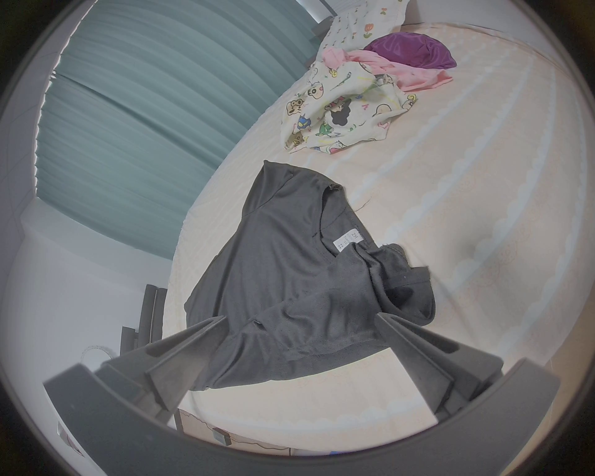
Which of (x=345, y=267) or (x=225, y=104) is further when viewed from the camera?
(x=225, y=104)

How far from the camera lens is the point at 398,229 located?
15.7 cm

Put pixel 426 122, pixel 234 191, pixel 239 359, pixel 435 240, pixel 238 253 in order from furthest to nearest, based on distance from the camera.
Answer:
pixel 234 191
pixel 238 253
pixel 239 359
pixel 426 122
pixel 435 240

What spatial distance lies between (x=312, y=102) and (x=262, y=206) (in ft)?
0.803

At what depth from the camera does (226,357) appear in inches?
9.49

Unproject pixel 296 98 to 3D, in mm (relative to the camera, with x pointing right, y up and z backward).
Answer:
(-2, 311, -288)

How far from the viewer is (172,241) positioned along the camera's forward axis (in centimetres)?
193.8

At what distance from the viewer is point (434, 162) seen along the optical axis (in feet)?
0.483

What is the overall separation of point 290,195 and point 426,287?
262mm

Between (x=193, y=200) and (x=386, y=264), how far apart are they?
2.016 m

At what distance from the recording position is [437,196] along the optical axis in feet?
0.447

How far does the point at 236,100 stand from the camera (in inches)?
41.34

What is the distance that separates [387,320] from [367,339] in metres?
0.066

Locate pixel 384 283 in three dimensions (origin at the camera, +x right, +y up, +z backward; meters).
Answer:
(0.081, -0.043, -0.136)

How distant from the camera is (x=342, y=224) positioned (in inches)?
8.03

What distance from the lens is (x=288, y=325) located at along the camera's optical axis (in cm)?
16.9

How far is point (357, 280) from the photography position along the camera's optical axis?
5.92 inches

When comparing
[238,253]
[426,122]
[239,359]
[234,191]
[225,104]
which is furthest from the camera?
[225,104]

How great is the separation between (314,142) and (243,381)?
1.476 ft

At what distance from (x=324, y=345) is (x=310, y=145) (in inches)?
13.62

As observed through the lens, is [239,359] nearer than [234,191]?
Yes

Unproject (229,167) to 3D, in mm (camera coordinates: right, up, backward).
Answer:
(-383, 397, -821)

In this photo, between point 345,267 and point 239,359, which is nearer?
point 345,267
